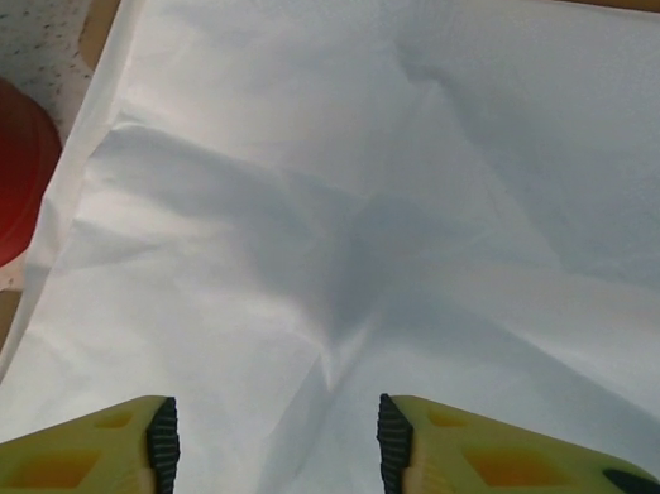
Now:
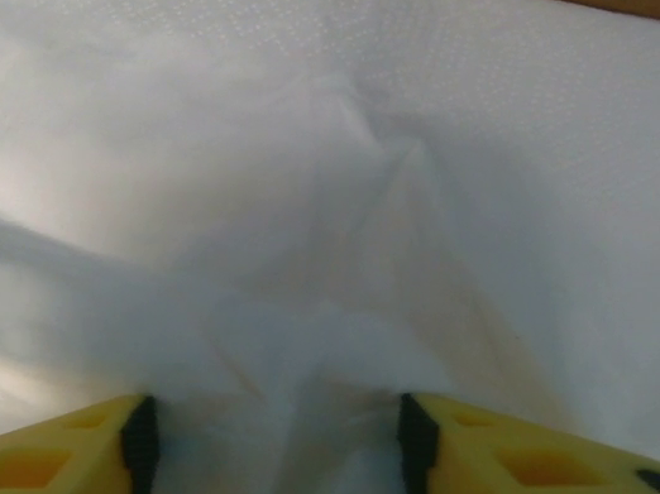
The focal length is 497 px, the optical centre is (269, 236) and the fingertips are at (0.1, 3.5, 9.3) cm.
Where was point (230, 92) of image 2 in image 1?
[321, 55]
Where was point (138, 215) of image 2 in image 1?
[261, 134]
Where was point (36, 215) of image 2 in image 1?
[203, 136]
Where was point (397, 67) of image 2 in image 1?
[426, 36]
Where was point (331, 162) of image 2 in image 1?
[384, 96]
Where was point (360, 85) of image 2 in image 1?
[402, 47]
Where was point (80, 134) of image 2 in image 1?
[230, 85]
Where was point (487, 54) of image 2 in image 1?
[483, 30]
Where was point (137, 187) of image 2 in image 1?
[262, 116]
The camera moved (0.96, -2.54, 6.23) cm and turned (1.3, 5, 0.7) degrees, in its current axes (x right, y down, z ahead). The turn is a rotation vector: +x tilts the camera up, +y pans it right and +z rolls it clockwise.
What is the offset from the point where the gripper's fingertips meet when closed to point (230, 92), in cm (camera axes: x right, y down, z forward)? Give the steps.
In image 1: (321, 55)
Lens distortion: small
Corrected for the turn = (321, 55) rotated by (-1.3, -5, -0.7) degrees = (275, 68)
Disparity in x = 275 - 230 = 45 px
Pixels from centre = 275 - 269 = 6 px
Depth = (focal length * move right - pixels from centre * move ahead) / disparity = (497 * 0.96 - 6 * 6.23) / 45 = (477.12 - 37.38) / 45 = 439.74 / 45 = 9.8 cm
Right of the camera = (x - centre x) * depth / focal length = (230 - 269) * 9.8 / 497 = -0.8 cm
Down from the camera = (y - centre y) * depth / focal length = (92 - 236) * 9.8 / 497 = -2.8 cm
From the fingertips = (right, down, depth) - fingertips = (-0.8, -2.8, 9.8) - (0.1, 3.5, 9.3) = (-0.9, -6.3, 0.5) cm
If I closed now, would that point be between the fingertips? no
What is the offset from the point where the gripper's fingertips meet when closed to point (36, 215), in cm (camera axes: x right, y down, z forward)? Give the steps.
In image 1: (203, 136)
Lens distortion: small
Corrected for the turn = (203, 136) rotated by (-1.3, -5, -0.7) degrees = (157, 147)
Disparity in x = 157 - 36 = 121 px
Pixels from centre = 157 - 269 = -112 px
Depth = (focal length * move right - pixels from centre * move ahead) / disparity = (497 * 0.96 - (-112) * 6.23) / 121 = (477.12 - (-697.76)) / 121 = 1174.88 / 121 = 9.7 cm
Right of the camera = (x - centre x) * depth / focal length = (36 - 269) * 9.7 / 497 = -4.5 cm
Down from the camera = (y - centre y) * depth / focal length = (215 - 236) * 9.7 / 497 = -0.4 cm
From the fingertips = (right, down, depth) - fingertips = (-4.5, -0.4, 9.7) - (0.1, 3.5, 9.3) = (-4.6, -3.9, 0.4) cm
If I closed now, would that point be between the fingertips? no
